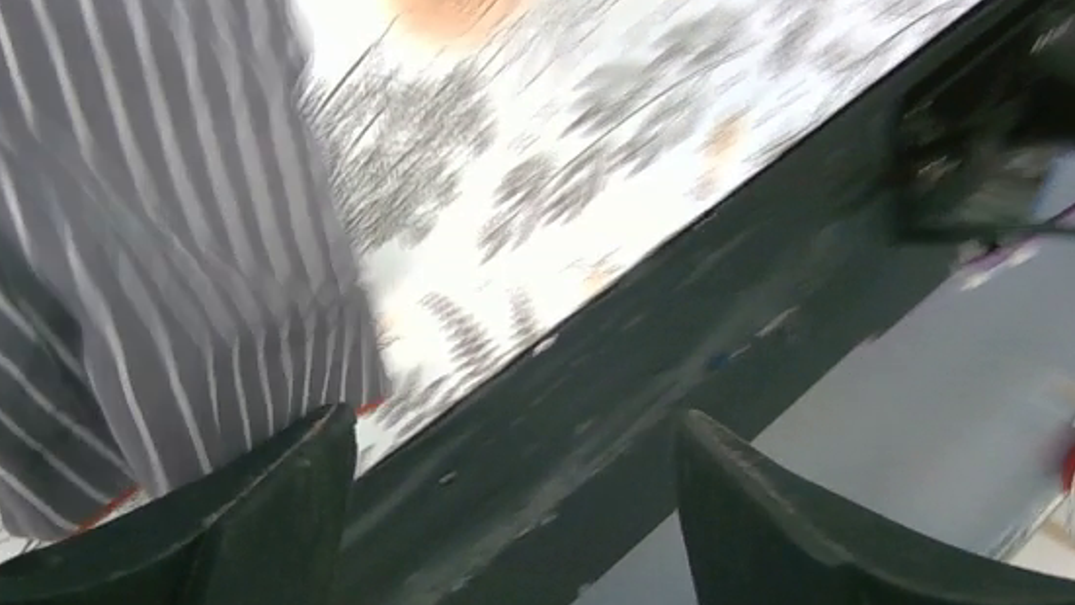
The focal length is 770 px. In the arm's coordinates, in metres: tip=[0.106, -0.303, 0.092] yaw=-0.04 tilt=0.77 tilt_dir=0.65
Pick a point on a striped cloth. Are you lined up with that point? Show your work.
Striped cloth: at (135, 295)
Going straight down, the gripper lands at: (368, 324)
Error right in the picture: about -0.054 m
Error up in the picture: about 0.025 m
Picture right, in the arm's axes = (cos(yaw), sin(yaw)) = (cos(-0.04), sin(-0.04)) = (0.999, -0.040)
Picture up, in the arm's axes = (-sin(yaw), cos(yaw)) = (0.040, 0.999)
Move = error right * picture right + error up * picture up = -0.054 * (0.999, -0.040) + 0.025 * (0.040, 0.999) = (-0.053, 0.027) m
Target = tip + move = (0.106, -0.303) + (-0.053, 0.027) = (0.053, -0.276) m
Length of the move = sqrt((-0.053)^2 + 0.027^2) = 0.059 m
Lined up (within 0.02 m)? 0.059 >= 0.02, so no
